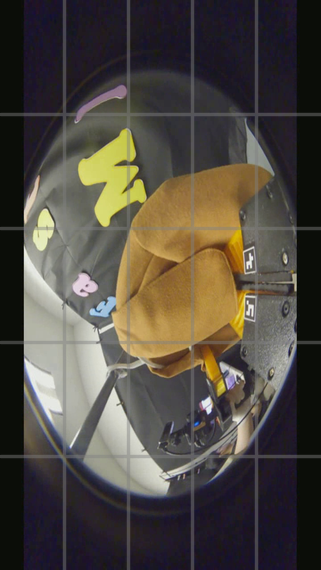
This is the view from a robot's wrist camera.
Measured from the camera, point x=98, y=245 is fifty-eight centimetres away.
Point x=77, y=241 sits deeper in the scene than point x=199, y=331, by thirty-six centimetres.
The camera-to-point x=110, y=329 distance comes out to ninety-seven centimetres.
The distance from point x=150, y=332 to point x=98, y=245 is sixty-seven centimetres.
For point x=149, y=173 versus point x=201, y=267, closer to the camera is point x=201, y=267.
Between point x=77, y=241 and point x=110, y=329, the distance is seventy-six centimetres.
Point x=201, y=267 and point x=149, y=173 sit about sixty-two centimetres from each other.
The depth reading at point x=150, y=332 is twelve centimetres.
